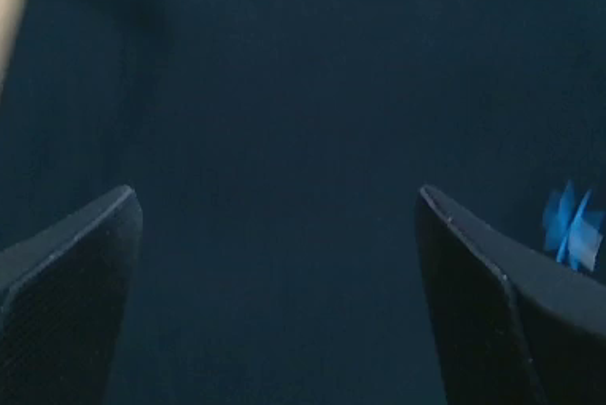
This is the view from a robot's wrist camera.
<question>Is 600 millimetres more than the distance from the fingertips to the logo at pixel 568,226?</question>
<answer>yes</answer>
